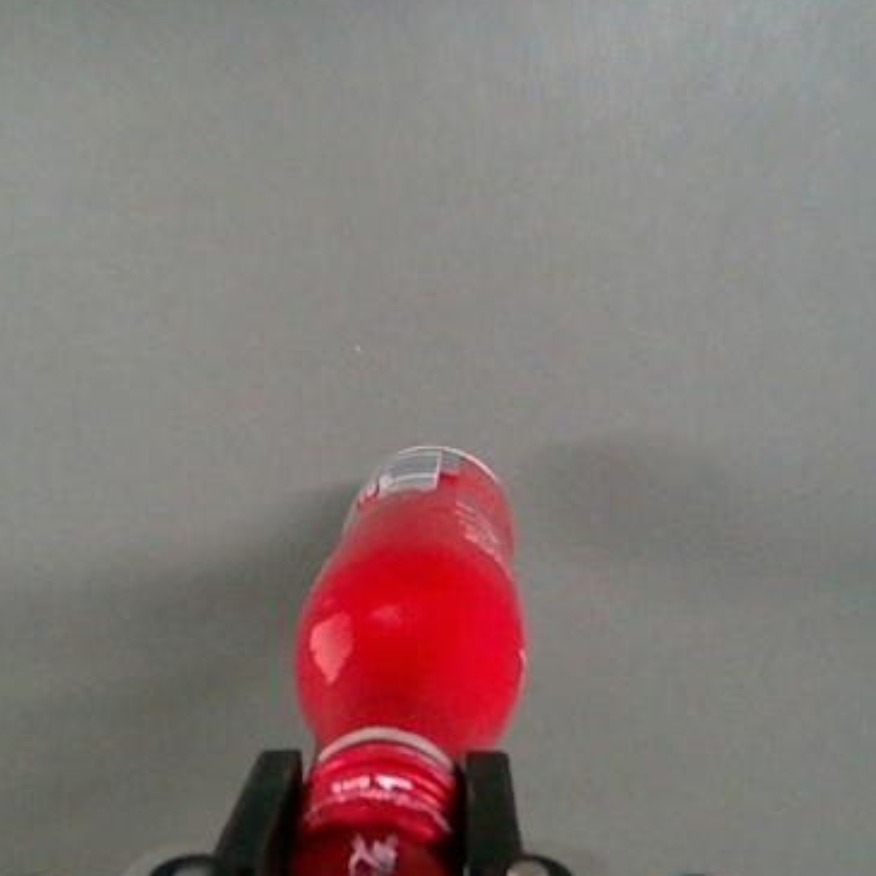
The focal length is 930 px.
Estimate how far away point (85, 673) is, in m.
0.421
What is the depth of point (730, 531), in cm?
41.5
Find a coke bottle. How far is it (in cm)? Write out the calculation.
Position in the image: (409, 646)
Edge pixels: (301, 698), (513, 705)
Apparent span = √((513 - 301)² + (705 - 698)²) = 212 px
True span ≈ 4.0 cm
Depth = focal length × true span / apparent span = 930 × 4.0 / 212 = 17.5 cm
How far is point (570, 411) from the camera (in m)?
0.401
